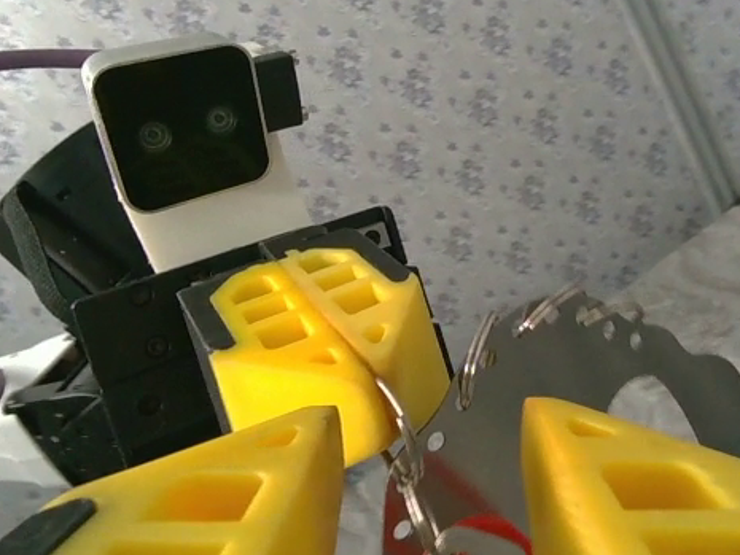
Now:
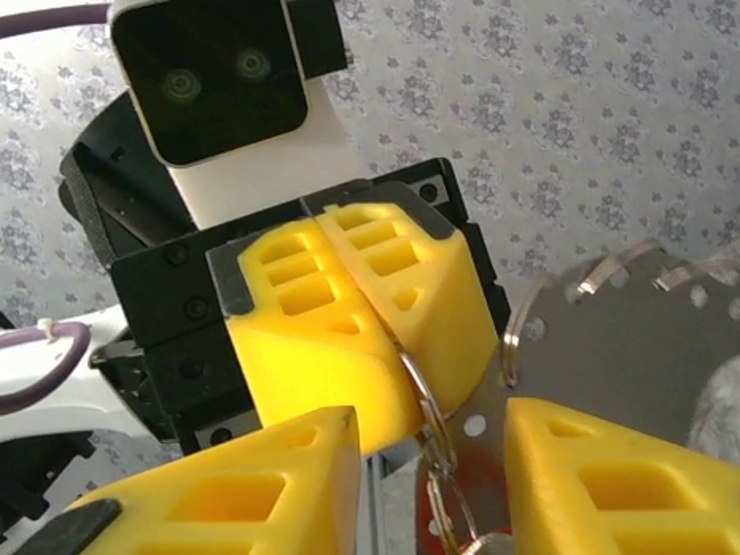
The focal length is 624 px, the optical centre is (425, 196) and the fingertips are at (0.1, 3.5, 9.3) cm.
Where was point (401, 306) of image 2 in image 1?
[371, 339]
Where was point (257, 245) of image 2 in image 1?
[226, 286]
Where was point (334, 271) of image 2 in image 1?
[305, 309]
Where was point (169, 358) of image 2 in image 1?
[128, 395]
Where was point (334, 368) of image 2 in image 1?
[318, 393]
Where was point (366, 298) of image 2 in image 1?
[339, 332]
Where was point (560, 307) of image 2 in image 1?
[507, 340]
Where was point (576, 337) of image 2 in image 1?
[516, 366]
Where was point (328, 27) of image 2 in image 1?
[288, 87]
